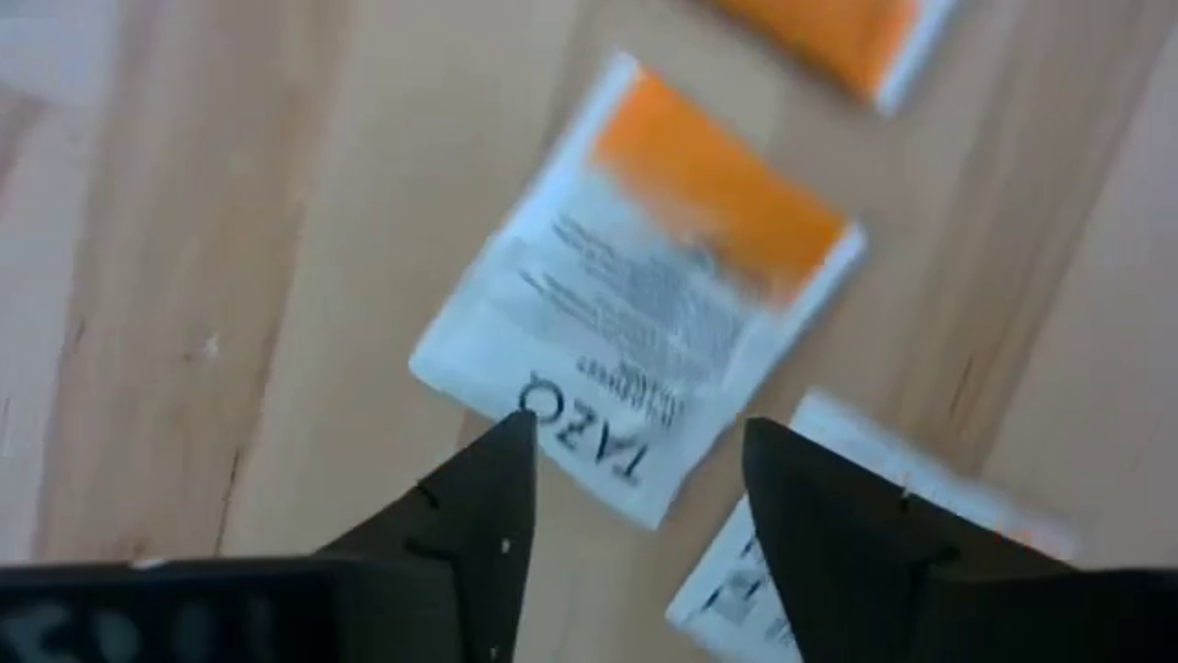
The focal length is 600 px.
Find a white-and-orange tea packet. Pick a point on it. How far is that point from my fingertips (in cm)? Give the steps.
Where the fingertips would meet: at (649, 441), depth ≈ 11.0 cm
White-and-orange tea packet: at (634, 315), depth ≈ 13.4 cm
Ahead = object depth - fingertip depth = 13.4 - 11.0 = 2.4 cm
Right of the fingertips ≈ -0.1 cm
Down from the fingertips ≈ -2.4 cm
Distance = sqrt(ahead^2 + right^2 + down^2) = sqrt(2.4^2 + (-0.1)^2 + (-2.4)^2) = 3.4 cm
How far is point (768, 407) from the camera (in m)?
0.140
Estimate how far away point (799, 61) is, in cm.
12.9
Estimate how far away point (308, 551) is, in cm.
14.3
